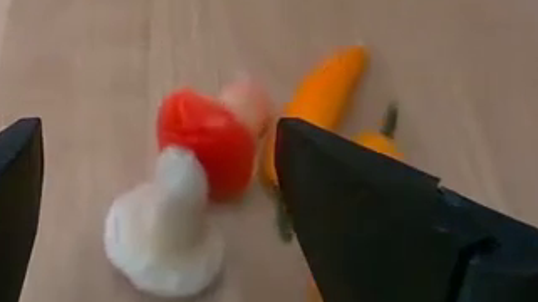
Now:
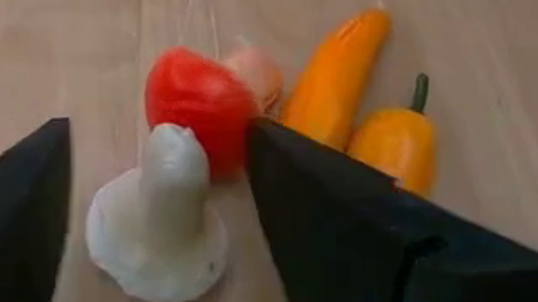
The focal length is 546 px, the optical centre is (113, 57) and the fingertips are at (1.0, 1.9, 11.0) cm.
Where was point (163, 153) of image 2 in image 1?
[169, 173]
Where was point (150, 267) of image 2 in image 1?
[156, 267]
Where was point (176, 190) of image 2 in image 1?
[180, 204]
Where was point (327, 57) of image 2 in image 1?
[312, 87]
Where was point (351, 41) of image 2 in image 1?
[332, 75]
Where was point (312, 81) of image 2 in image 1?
[297, 111]
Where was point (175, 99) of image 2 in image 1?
[181, 130]
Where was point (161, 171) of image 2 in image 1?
[168, 188]
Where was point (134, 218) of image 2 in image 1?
[145, 225]
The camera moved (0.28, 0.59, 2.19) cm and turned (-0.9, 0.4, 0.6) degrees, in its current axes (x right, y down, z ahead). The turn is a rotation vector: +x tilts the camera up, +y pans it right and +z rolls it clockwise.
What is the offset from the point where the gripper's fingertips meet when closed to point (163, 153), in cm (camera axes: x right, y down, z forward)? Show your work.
Match in image 1: (169, 173)
Lens distortion: small
With the camera's turn undone = (169, 173) rotated by (0.9, -0.4, -0.6) degrees = (166, 163)
Disparity in y = 163 - 153 = 10 px
Pixels from centre = 163 - 57 = 106 px
Depth = (focal length · move down - pixels from centre · move ahead) / disparity = (546 · 0.59 - 106 · 2.19) / 10 = (322.14 - 232.14) / 10 = 90 / 10 = 9.0 cm
Right of the camera = (x - centre x) · depth / focal length = (163 - 113) · 9.0 / 546 = 0.8 cm
Down from the camera = (y - centre y) · depth / focal length = (153 - 57) · 9.0 / 546 = 1.6 cm
Offset = (right, down, depth) - fingertips = (0.8, 1.6, 9.0) - (1.0, 1.9, 11.0) = (-0.2, -0.3, -2.0) cm
Between the fingers? yes
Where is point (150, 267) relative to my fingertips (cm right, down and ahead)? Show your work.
Match in image 1: (156, 267)
Lens distortion: small, but the shift is too small to rely on once the turn is undone
Depth ≈ 10.5 cm
Right of the camera = (x - centre x) · depth / focal length = (150 - 113) · 10.5 / 546 = 0.7 cm
Down from the camera = (y - centre y) · depth / focal length = (267 - 57) · 10.5 / 546 = 4.0 cm
Offset = (right, down, depth) - fingertips = (0.7, 4.0, 10.5) - (1.0, 1.9, 11.0) = (-0.3, 2.1, -0.5) cm
Between the fingers? no
